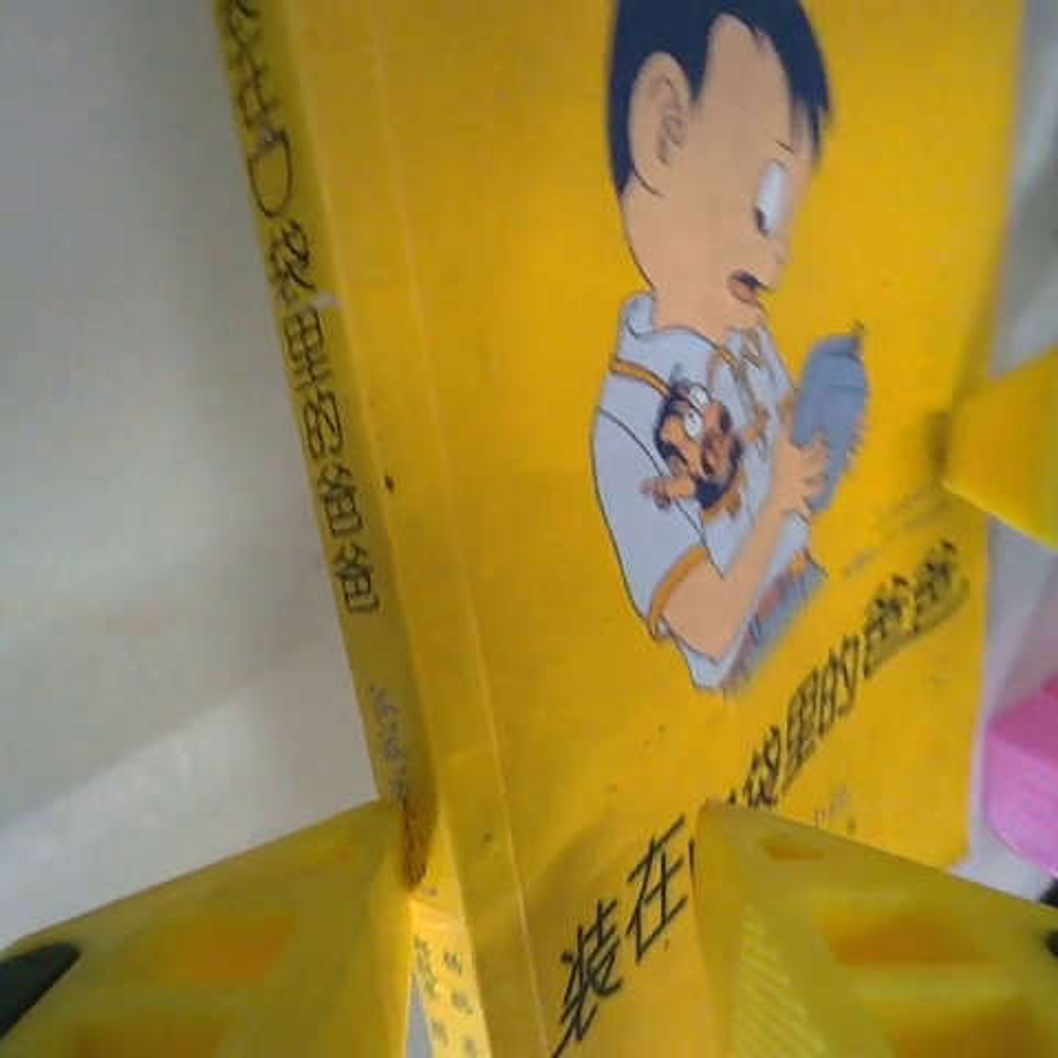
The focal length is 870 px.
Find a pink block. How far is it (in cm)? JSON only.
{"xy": [1054, 754], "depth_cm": 21.7}
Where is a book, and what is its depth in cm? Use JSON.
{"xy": [631, 274], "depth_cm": 10.2}
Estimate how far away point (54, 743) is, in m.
0.099
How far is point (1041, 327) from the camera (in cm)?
19.6
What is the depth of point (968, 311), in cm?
16.4
